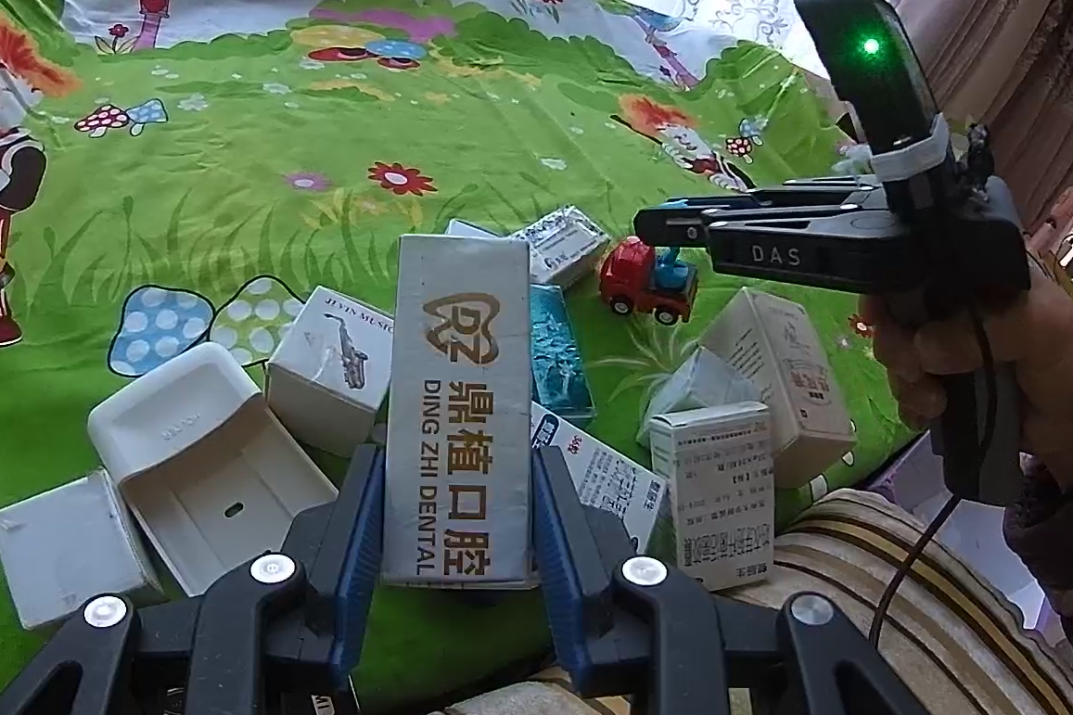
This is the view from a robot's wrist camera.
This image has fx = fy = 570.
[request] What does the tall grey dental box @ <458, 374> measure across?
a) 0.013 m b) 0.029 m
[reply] b
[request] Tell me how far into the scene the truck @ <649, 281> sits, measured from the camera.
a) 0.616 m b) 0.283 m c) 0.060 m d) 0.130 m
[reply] b
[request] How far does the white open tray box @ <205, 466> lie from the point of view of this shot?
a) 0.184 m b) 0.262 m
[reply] a
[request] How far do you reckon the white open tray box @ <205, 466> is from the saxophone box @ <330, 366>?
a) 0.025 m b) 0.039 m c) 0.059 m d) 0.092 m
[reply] c
